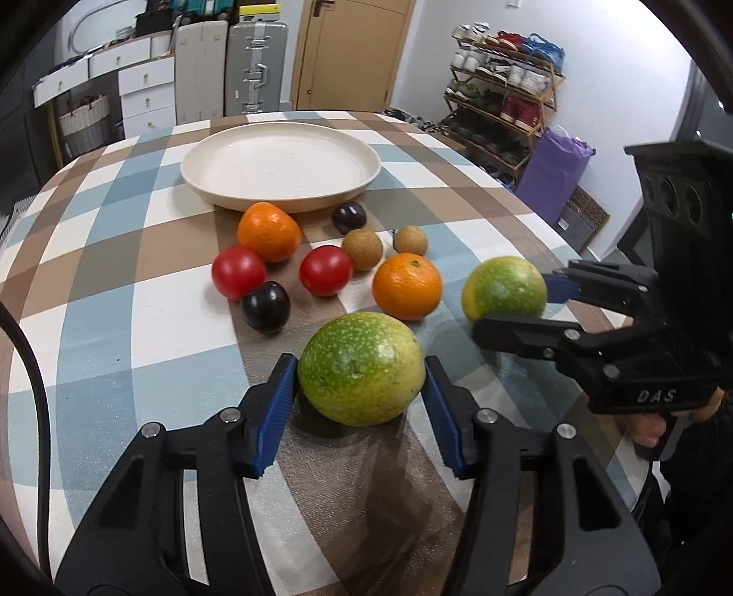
[request] Could a parallel gripper set to 5 cm close around the red tomato at (326, 267)? Reply YES or NO.
[reply] YES
[request] What does the big green-yellow fruit at (362, 367) measure across?
[reply] approx. 4.6 cm
[request] Which one's nearer, the red tomato at (326, 267) or the cream plate?
[reply] the red tomato
[request] From the camera's point of view, is the purple bag or the big green-yellow fruit at (362, 367) farther away?
[reply] the purple bag
[request] Estimate the true distance between the red tomato at (326, 267) and the big green-yellow fruit at (362, 367).
[reply] approx. 8.6 cm
